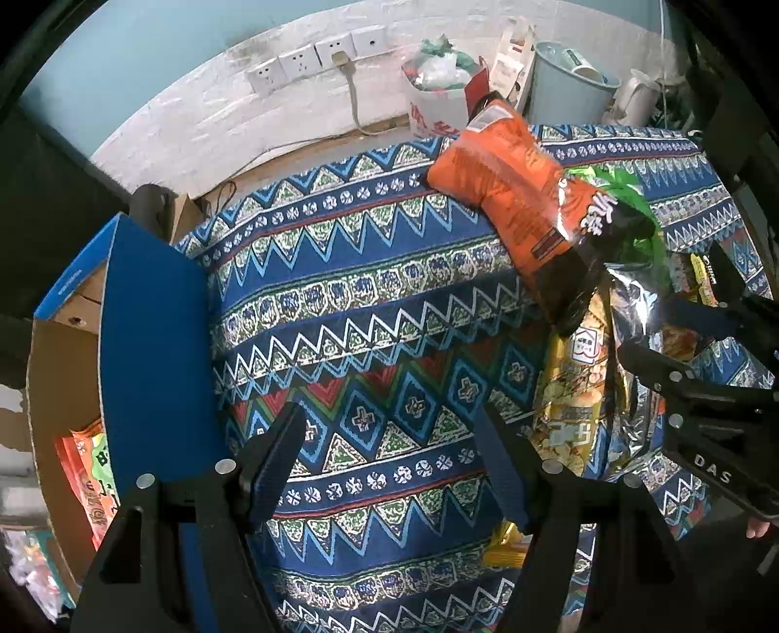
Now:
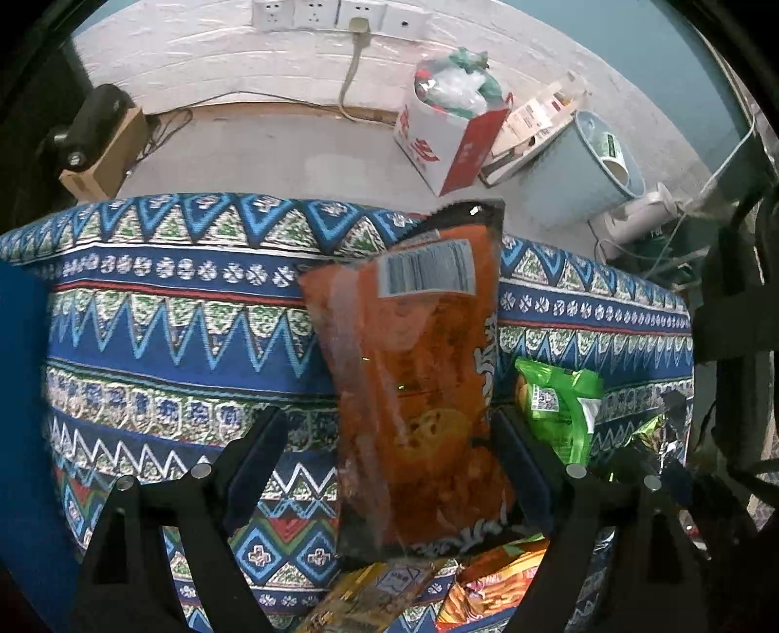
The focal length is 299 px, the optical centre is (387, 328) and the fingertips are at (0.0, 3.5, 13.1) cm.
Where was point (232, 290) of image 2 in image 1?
[385, 198]
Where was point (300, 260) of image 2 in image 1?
[420, 168]
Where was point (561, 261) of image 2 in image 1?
[568, 126]
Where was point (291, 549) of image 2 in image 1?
[493, 372]
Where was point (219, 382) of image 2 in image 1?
[398, 252]
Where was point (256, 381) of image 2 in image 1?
[423, 243]
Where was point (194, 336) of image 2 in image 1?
[369, 232]
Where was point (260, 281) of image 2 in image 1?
[401, 187]
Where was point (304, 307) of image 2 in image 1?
[435, 191]
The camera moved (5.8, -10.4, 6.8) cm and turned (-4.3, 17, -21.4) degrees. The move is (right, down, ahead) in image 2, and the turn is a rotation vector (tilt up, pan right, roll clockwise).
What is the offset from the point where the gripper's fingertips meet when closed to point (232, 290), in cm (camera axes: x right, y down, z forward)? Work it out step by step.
Match in image 1: (385, 198)
Lens distortion: significant, but it mostly cancels in the depth
With the camera's turn undone = (385, 198) rotated by (4.3, -17, 21.4) degrees = (350, 159)
Shift in y = 159 - 290 = -131 px
Pixels from centre = 159 - 328 = -169 px
Depth = (focal length * move down - pixels from centre * move ahead) / shift = (299 * (-10.4) - (-169) * 6.8) / (-131) = (-3109.6 - (-1149.2)) / (-131) = -1960.4 / (-131) = 15.0 cm
Right of the camera ~ -8.6 cm
Down from the camera ~ -2.1 cm
From the fingertips = (right, down, depth) - fingertips = (-8.6, -2.1, 15.0) - (0.0, 3.5, 13.1) = (-8.6, -5.6, 1.9) cm
Is that point where the fingertips would close? no
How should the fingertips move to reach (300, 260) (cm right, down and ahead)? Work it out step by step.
Match in image 1: (420, 168)
Lens distortion: too large to triangulate
Depth by eye ~ 14.5 cm
Right of the camera ~ -4.5 cm
Down from the camera ~ -3.4 cm
From the fingertips = (right, down, depth) - fingertips = (-4.5, -3.4, 14.5) - (0.0, 3.5, 13.1) = (-4.5, -6.9, 1.4) cm
Is that point where the fingertips would close? no
